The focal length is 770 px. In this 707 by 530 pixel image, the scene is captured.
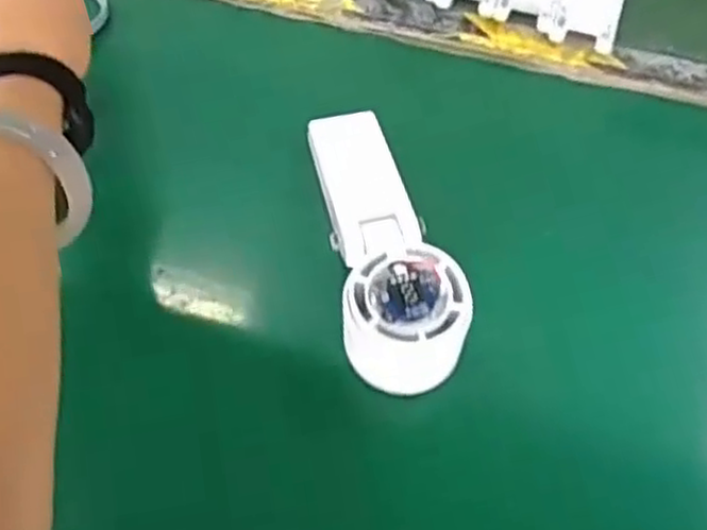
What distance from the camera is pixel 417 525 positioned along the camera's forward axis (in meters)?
0.53

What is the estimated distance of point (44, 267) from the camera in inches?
10.36

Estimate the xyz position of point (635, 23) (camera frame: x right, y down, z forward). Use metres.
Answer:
(0.188, -0.161, 0.505)

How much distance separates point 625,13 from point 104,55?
351 mm

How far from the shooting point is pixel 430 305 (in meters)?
0.35

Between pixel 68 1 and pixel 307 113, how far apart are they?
22.0 cm

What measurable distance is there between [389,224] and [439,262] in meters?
0.04

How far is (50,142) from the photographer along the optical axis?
29.1 cm

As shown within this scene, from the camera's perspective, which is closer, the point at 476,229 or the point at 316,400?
the point at 316,400

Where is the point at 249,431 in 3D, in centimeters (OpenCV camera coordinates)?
(-6.5, 10.2, 49.2)

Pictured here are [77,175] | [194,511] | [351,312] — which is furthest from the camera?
[194,511]

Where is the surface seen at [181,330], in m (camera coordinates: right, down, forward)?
(-0.105, 0.039, 0.473)

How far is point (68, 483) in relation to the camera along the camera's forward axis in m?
0.41

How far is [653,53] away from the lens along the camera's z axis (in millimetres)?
491

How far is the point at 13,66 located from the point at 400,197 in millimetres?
198

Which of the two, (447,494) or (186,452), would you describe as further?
(447,494)

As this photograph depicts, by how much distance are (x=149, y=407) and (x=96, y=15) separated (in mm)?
261

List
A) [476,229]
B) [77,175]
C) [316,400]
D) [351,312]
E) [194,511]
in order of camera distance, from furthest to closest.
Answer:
[476,229], [316,400], [194,511], [351,312], [77,175]

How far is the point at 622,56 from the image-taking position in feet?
1.60

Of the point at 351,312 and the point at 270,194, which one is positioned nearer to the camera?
the point at 351,312

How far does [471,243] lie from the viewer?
0.57 metres

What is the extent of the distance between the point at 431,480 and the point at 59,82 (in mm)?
358

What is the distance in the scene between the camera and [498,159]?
56.7cm
